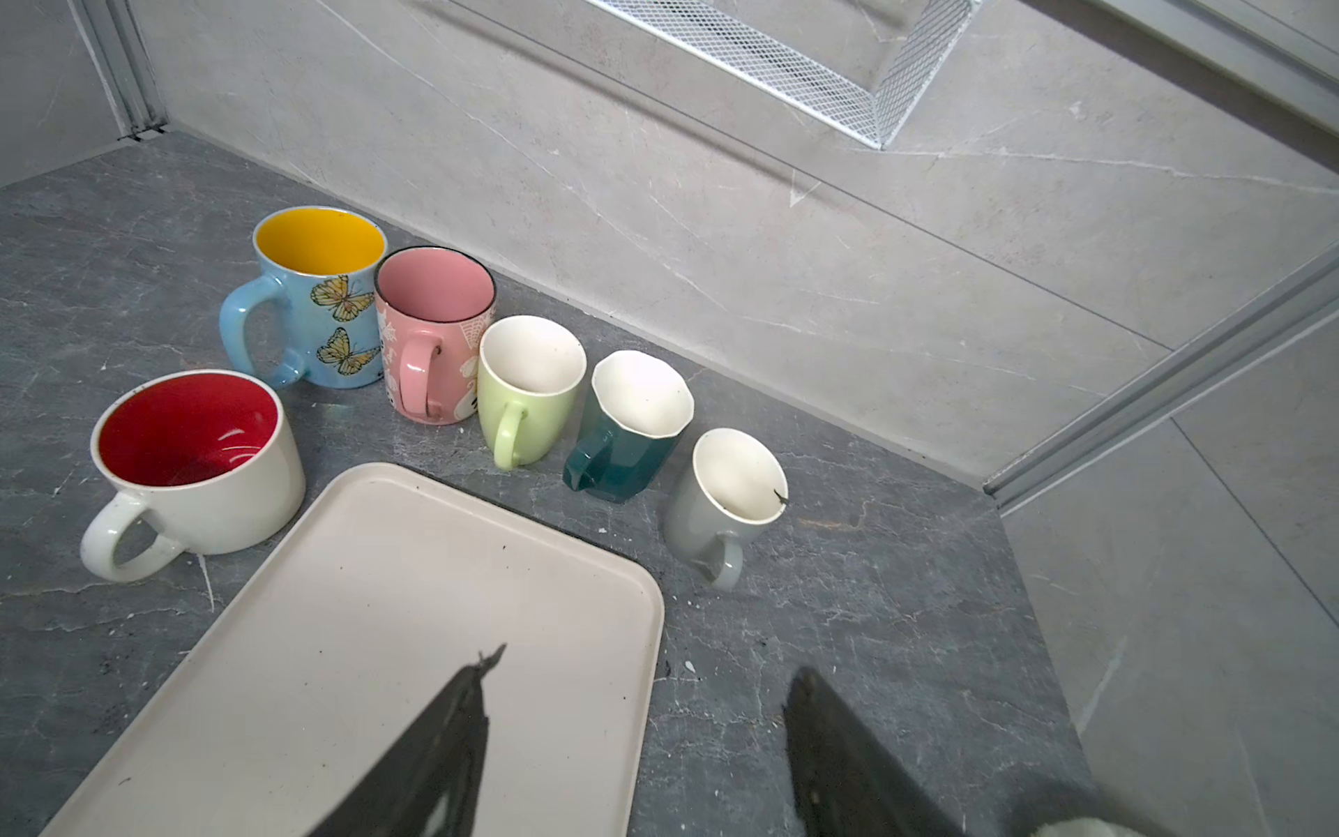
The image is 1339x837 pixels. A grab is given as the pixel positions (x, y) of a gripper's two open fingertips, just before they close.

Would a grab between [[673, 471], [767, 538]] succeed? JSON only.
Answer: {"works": true}

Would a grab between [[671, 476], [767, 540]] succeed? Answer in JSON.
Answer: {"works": true}

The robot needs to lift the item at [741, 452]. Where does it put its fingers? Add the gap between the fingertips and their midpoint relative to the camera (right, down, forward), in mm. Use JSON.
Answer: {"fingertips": [[667, 482], [758, 545]], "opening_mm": 90, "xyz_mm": [56, 74, 394]}

